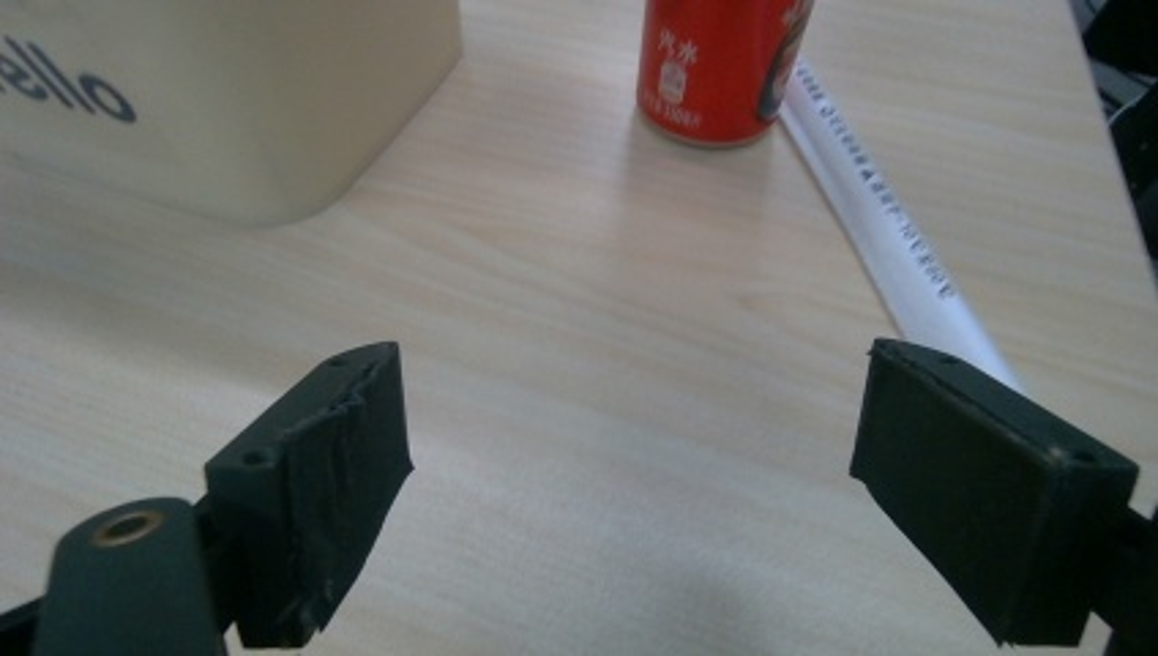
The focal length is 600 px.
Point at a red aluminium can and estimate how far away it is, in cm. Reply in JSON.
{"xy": [722, 47], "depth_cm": 19.7}
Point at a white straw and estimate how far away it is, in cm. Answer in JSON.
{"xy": [935, 321], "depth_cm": 17.5}
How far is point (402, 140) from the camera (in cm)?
22.9
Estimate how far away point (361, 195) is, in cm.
21.1
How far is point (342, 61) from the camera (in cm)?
18.6
